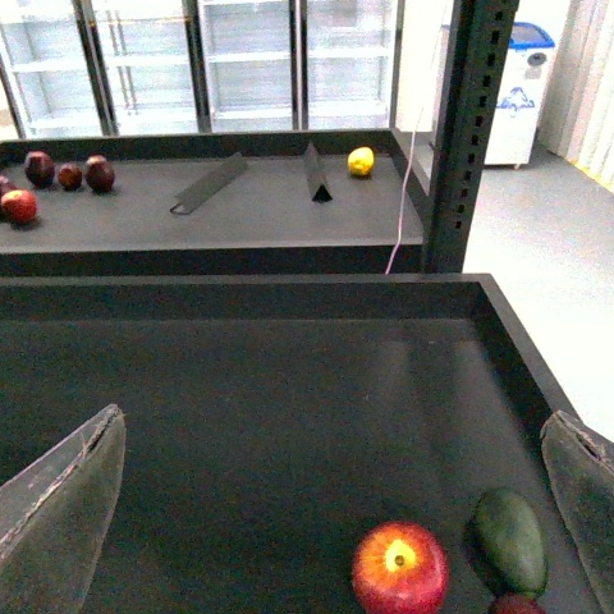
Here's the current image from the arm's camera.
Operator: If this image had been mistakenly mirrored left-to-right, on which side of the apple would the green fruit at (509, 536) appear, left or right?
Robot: Left.
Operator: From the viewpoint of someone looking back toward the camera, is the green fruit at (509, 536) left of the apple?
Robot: Yes.
